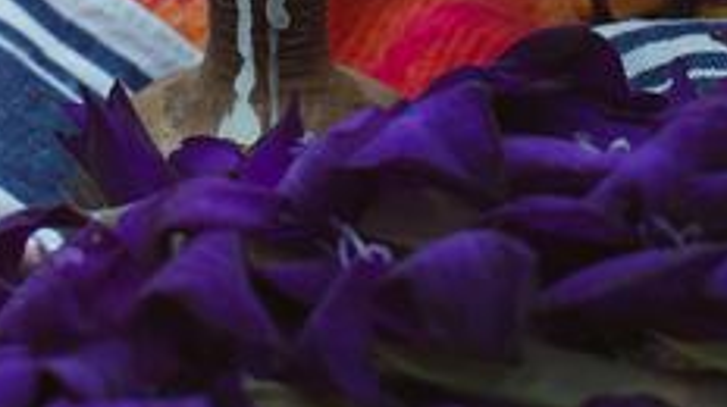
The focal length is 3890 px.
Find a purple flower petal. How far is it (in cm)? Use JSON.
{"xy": [462, 295], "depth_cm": 72.0}
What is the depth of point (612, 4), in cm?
90.5
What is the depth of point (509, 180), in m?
0.76
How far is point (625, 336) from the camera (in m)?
0.74
